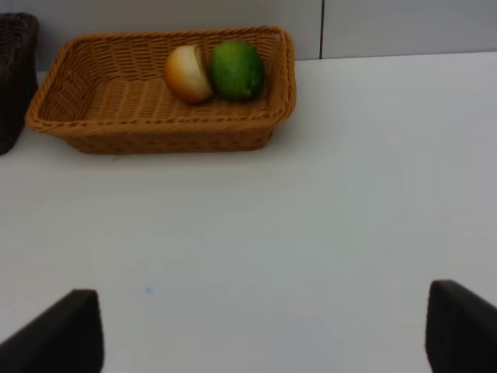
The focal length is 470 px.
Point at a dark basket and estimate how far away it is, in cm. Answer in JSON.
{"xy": [18, 26], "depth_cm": 56.5}
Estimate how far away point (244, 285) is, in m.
0.397
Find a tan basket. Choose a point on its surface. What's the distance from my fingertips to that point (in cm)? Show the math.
Where the fingertips would meet: pixel (265, 309), depth ≈ 12.0 cm
Tan basket: pixel (104, 100), depth ≈ 58.3 cm
Forward = object depth − fingertip depth = 58.3 − 12.0 = 46.3 cm
Right of the fingertips ≈ -18.1 cm
Down from the fingertips ≈ -14.0 cm
Distance = √(forward² + right² + down²) = √(46.3² + (-18.1)² + (-14.0)²) = 51.6 cm
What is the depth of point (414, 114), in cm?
53.5
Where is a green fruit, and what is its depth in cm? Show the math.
Position in the image: (237, 66)
Edges: (237, 41), (237, 99)
Apparent span = 99 − 41 = 58 px
Physical span ≈ 6.6 cm
Distance = focal length × physical span / apparent span = 470 × 6.6 / 58 = 53.5 cm
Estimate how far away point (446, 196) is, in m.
0.448
